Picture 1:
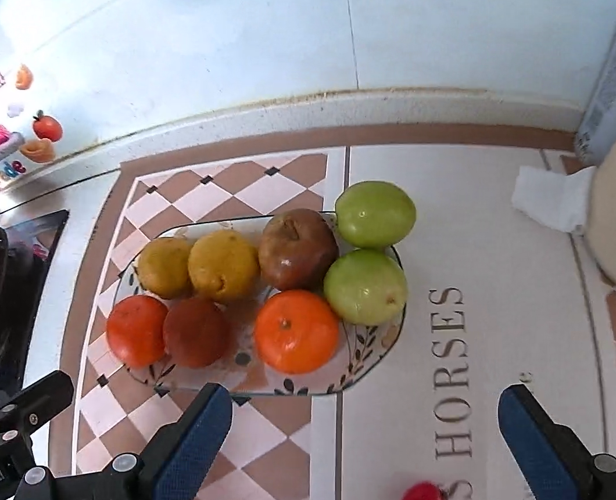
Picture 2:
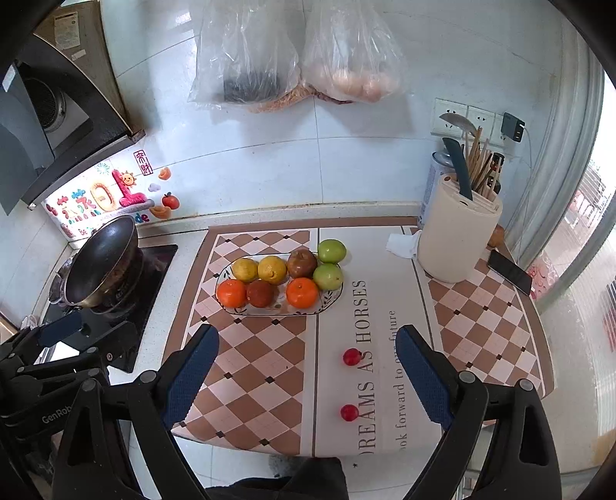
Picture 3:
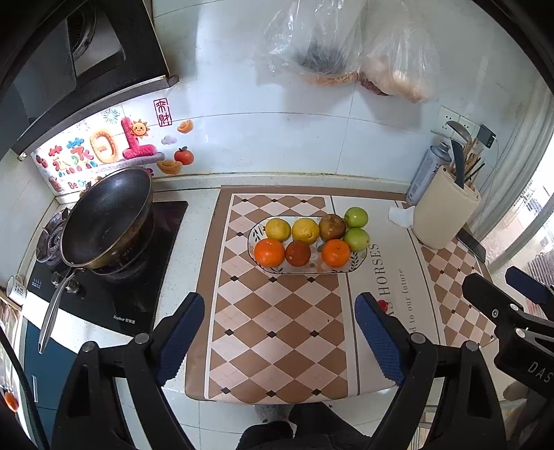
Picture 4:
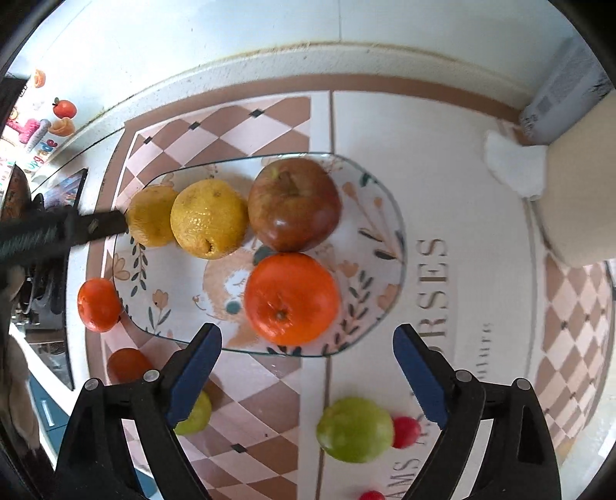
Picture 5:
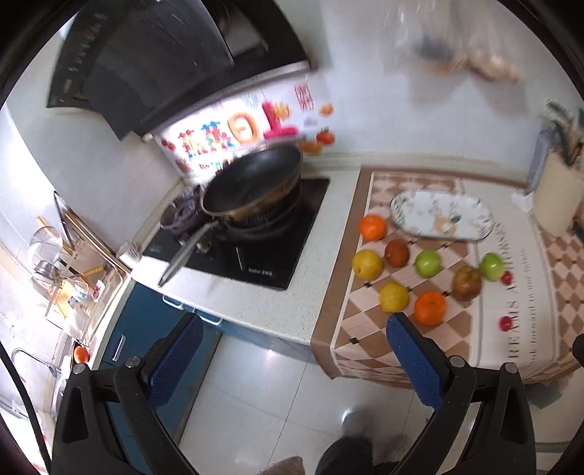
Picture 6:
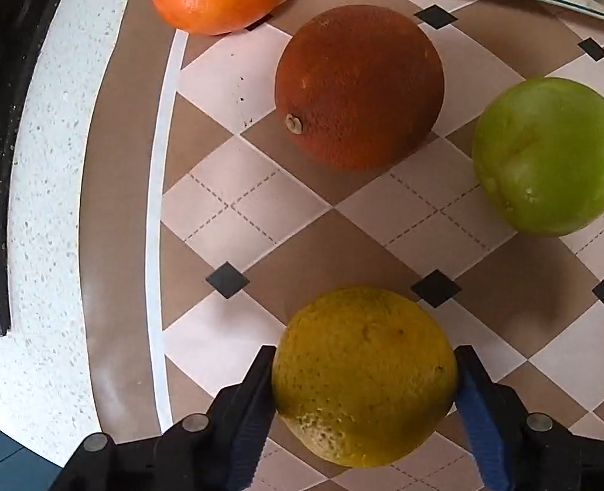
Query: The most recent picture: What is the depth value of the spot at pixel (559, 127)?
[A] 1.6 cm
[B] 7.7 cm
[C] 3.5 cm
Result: B
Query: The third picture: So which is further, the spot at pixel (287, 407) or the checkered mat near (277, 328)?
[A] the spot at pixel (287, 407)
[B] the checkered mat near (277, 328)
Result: A
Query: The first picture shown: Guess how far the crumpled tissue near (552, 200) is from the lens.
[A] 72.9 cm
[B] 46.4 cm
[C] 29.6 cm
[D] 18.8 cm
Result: C
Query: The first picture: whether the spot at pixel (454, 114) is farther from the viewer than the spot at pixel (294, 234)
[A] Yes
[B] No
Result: A
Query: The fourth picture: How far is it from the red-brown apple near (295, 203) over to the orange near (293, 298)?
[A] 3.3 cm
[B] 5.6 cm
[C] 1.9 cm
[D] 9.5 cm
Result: B
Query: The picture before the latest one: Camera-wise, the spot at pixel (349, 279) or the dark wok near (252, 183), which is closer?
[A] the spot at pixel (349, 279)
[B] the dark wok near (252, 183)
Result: A
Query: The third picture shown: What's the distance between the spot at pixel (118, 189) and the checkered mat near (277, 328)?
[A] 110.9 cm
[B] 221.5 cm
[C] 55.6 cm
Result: C
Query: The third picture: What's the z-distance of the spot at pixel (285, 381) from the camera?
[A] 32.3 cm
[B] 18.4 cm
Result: A
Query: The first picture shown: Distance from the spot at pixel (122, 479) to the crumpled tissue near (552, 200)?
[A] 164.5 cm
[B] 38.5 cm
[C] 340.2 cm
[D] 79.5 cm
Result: B
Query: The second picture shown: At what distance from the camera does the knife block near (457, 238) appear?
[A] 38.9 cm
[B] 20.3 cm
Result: A
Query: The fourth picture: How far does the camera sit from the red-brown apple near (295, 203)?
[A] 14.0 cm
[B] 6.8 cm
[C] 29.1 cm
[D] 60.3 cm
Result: A
